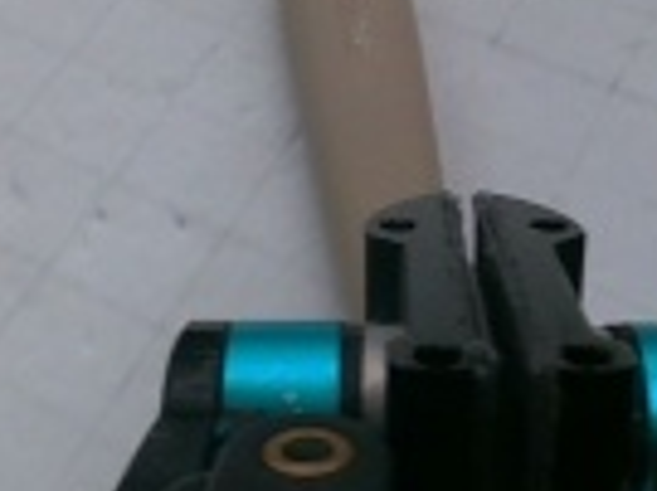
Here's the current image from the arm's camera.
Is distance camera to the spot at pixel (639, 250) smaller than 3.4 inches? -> no
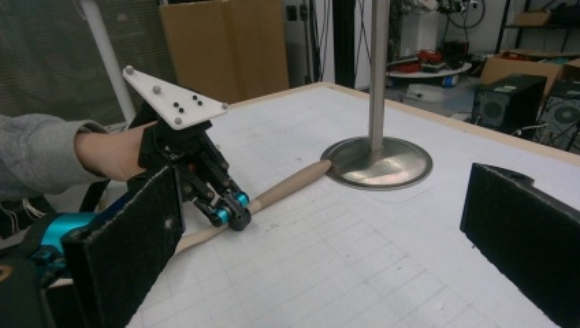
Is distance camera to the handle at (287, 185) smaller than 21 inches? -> yes
